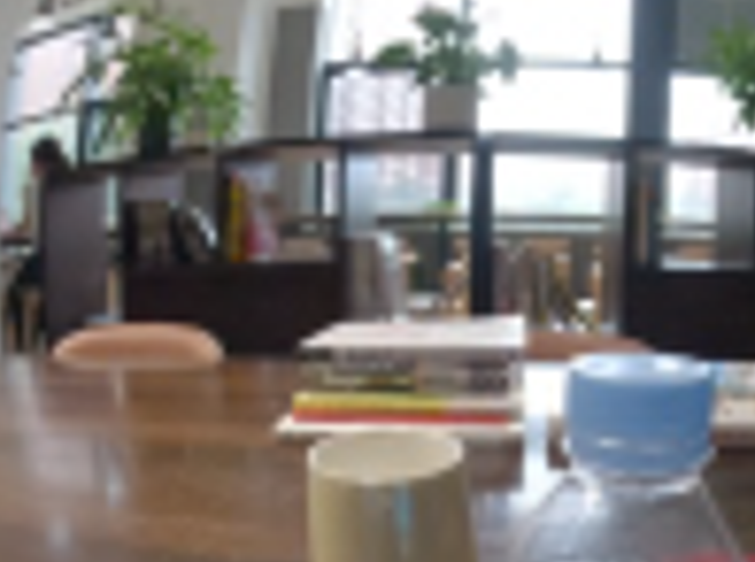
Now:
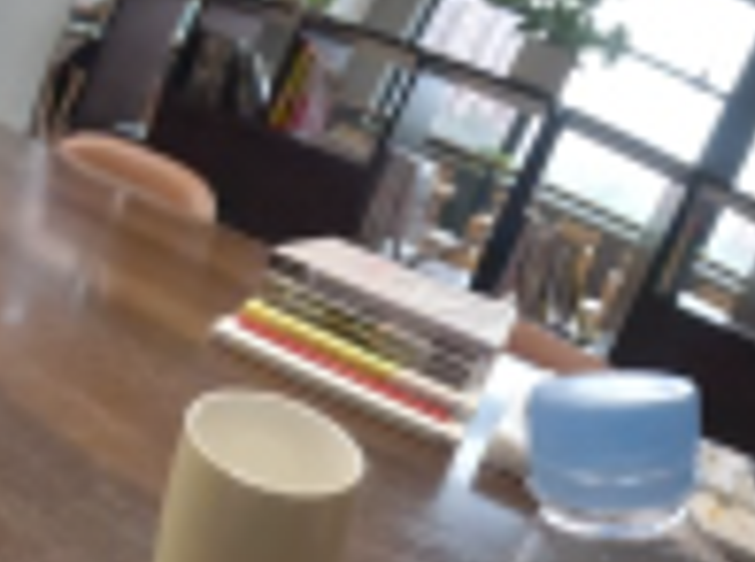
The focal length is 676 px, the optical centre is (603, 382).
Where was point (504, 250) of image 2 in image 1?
[487, 285]
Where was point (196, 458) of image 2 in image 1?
[328, 483]
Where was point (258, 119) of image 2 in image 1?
[216, 261]
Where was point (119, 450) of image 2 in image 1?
[245, 543]
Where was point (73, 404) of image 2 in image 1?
[186, 527]
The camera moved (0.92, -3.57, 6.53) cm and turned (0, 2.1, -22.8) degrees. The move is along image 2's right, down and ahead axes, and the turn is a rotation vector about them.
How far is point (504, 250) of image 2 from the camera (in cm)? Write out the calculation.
Match in image 1: (487, 285)
Lens distortion: small
With the camera's turn undone = (487, 285) rotated by (0, -2.1, 22.8) degrees = (509, 242)
Shift in y = 242 − 250 = -8 px, too small to triangulate
Depth by eye ≈ 165.7 cm
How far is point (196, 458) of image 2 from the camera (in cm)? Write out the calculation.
Match in image 1: (328, 483)
Lens distortion: too large to triangulate
Depth by eye ≈ 21.7 cm
